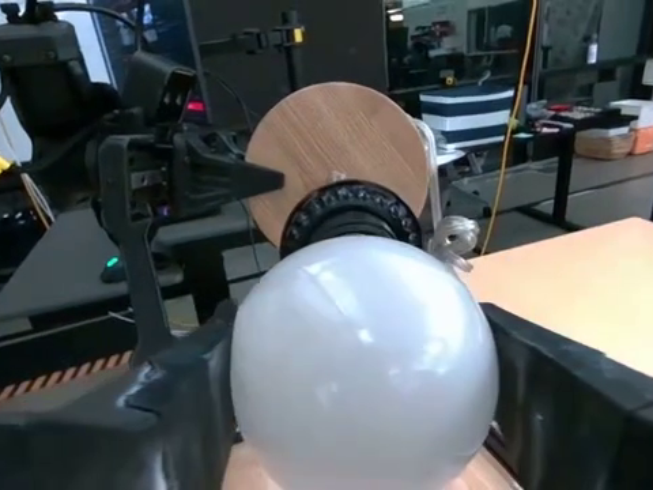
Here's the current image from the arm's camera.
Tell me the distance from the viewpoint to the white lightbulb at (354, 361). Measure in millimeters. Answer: Roughly 79mm.
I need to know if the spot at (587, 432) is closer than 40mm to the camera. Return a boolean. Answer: False
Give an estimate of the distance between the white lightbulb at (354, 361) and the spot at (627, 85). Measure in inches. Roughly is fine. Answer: Around 221in.
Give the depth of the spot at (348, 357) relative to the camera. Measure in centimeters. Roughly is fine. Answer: Roughly 8cm.
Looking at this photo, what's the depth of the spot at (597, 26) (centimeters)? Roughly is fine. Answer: Estimated at 413cm.
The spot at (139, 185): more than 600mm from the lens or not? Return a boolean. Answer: False
